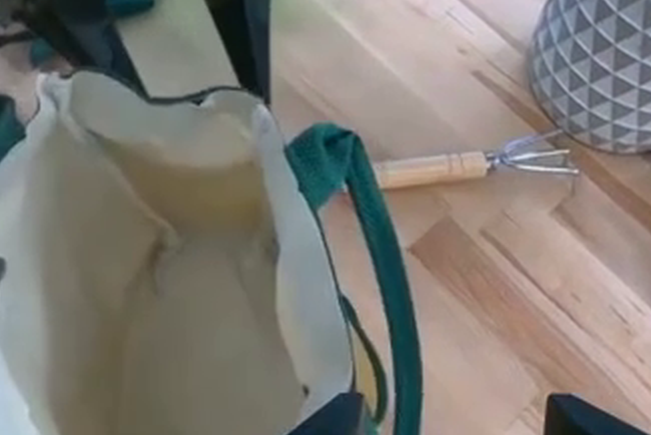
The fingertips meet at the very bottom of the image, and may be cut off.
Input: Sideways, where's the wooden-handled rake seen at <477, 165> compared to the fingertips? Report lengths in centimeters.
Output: Right: 3.7 centimeters
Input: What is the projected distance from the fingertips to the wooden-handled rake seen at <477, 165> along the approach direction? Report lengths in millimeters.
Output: Approximately 328 millimeters
